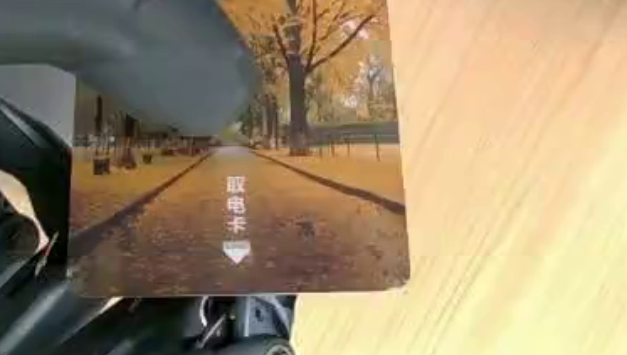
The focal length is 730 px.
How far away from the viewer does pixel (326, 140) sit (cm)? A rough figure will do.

12 cm

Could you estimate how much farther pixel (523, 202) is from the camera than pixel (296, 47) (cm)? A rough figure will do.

17 cm

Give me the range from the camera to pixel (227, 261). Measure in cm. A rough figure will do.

12 cm

